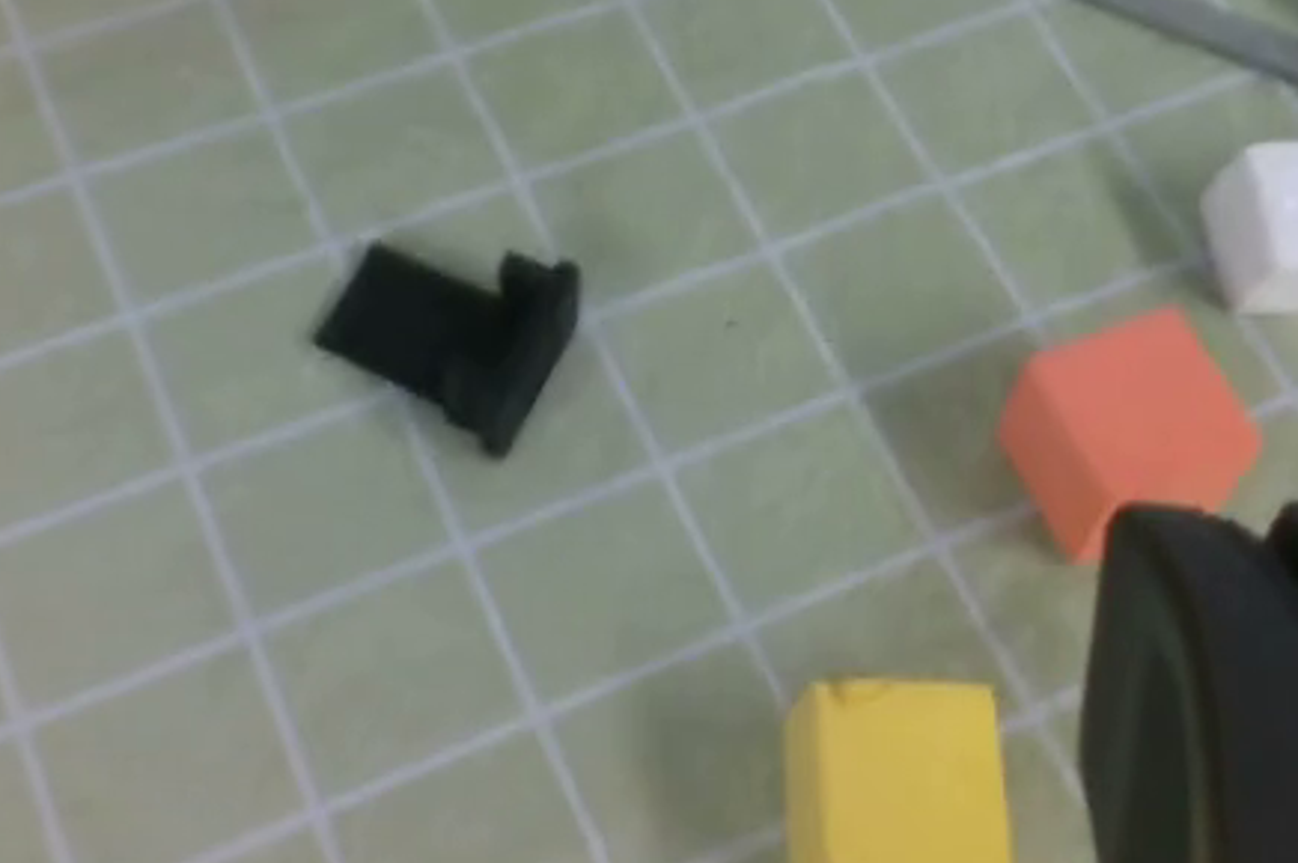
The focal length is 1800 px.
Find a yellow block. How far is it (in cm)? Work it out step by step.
Pixel: (900, 787)
Endpoints: (784, 793), (1004, 793)
Size in pixels = 1004 - 784 = 220 px
Physical size ~ 4.3 cm
Depth = focal length * physical size / size in pixels = 1800 * 4.3 / 220 = 35.2 cm
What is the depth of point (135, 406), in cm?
40.3
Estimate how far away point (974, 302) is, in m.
0.426
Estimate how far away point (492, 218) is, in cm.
43.0
